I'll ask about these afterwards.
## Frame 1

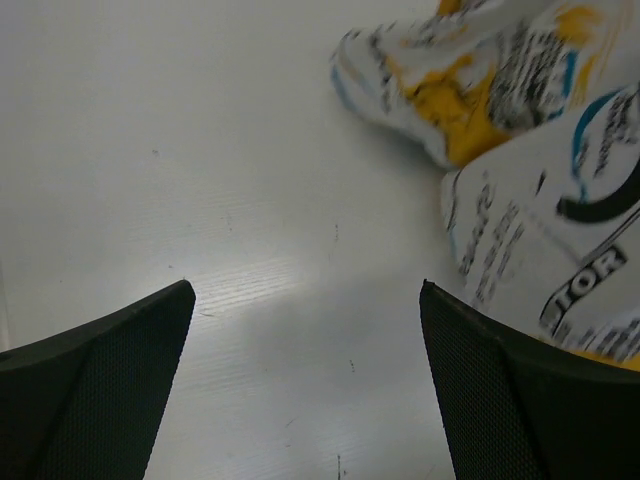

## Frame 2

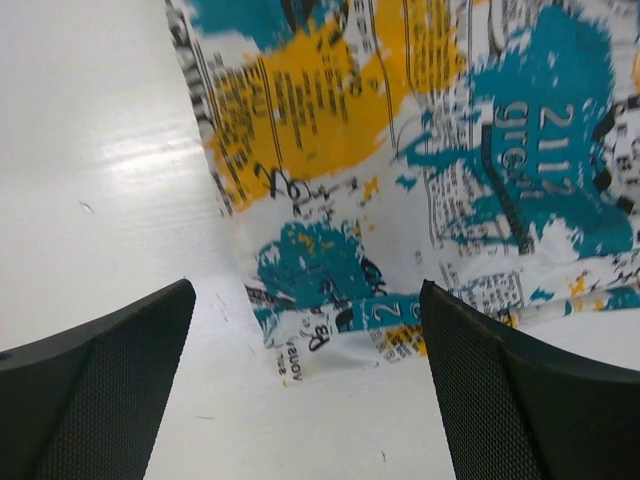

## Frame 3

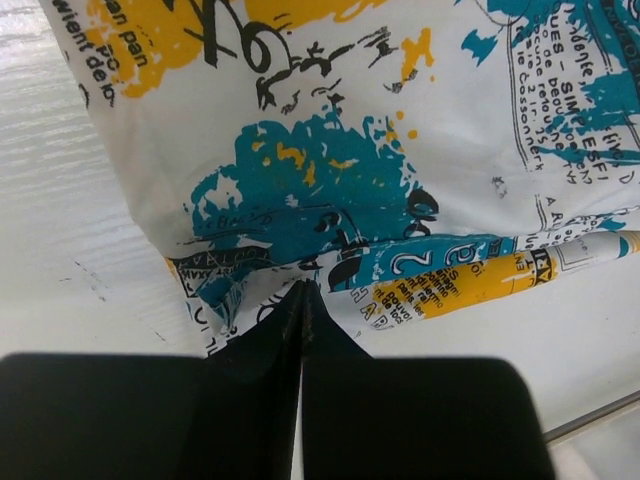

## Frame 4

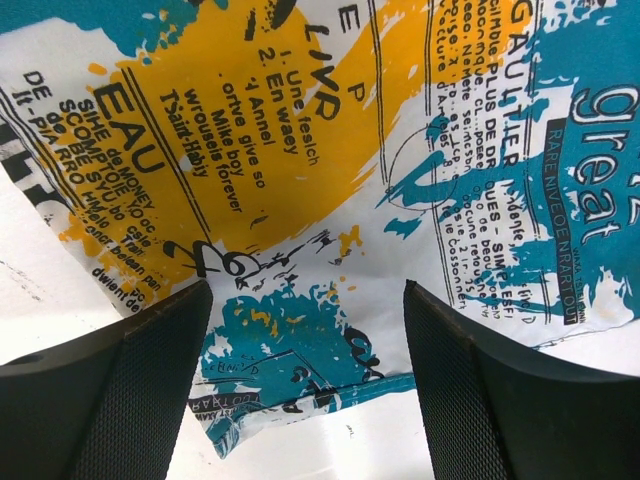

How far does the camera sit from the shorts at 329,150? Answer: 12.8 centimeters
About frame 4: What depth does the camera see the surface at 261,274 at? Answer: 14.9 centimeters
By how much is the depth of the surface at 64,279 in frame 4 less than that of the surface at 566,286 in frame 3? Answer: 10.9 centimeters
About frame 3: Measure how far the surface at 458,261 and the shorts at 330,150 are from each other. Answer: 8.0 centimeters
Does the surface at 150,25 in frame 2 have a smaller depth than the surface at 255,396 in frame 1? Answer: yep
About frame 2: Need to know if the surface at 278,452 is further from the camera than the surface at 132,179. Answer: yep
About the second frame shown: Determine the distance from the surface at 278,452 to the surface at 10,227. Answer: 23.9 centimeters
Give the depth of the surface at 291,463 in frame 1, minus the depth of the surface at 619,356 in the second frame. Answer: 5.6 centimeters
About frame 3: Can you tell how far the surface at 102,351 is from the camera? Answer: 15.6 centimeters
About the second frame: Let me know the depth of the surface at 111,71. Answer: 20.2 centimeters
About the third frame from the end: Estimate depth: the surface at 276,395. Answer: 28.4 centimeters
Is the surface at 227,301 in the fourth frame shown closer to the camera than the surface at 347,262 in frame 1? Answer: yep
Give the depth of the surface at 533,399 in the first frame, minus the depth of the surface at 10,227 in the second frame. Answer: -15.5 centimeters
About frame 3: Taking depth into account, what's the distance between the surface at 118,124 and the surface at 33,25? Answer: 2.8 centimeters
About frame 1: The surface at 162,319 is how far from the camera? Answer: 11.9 centimeters
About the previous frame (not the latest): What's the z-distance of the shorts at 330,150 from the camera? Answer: 12.3 centimeters
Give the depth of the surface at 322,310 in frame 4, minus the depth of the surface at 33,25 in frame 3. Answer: 7.0 centimeters
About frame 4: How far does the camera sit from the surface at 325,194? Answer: 13.7 centimeters
